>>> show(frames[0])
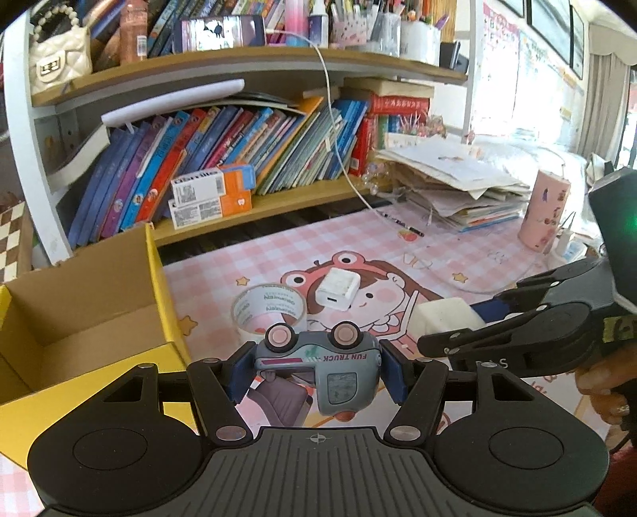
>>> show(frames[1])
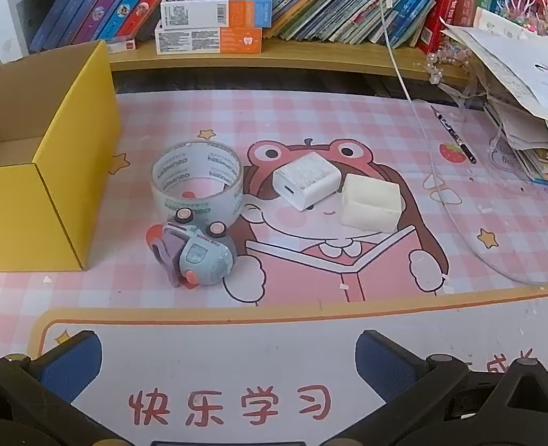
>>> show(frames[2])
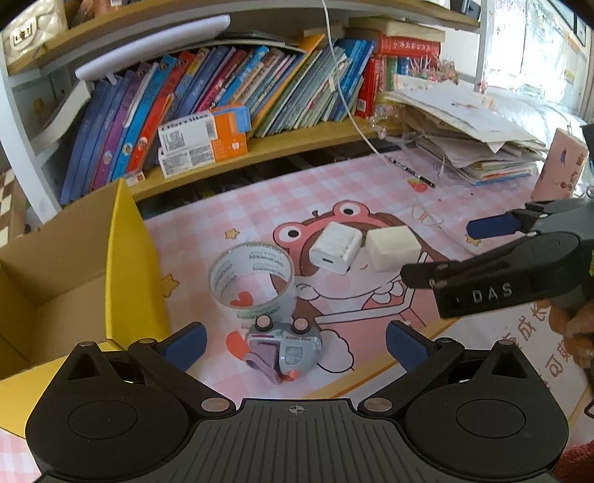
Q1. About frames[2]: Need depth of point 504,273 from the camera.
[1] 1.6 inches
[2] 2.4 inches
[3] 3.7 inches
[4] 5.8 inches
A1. [3] 3.7 inches

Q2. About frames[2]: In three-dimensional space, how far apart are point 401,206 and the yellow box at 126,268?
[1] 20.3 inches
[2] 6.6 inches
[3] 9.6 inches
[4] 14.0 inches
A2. [4] 14.0 inches

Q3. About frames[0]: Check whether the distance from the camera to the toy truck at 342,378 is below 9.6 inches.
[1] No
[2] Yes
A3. [2] Yes

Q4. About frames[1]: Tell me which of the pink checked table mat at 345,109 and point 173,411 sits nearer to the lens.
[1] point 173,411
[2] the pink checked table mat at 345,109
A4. [1] point 173,411

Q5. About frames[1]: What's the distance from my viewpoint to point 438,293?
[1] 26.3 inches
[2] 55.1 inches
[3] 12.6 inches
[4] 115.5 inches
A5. [3] 12.6 inches

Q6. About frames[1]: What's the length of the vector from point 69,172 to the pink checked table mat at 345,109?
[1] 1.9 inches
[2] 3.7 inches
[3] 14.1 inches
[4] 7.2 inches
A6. [3] 14.1 inches

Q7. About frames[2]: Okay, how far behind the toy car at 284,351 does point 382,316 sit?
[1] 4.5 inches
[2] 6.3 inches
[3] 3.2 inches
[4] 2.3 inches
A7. [4] 2.3 inches

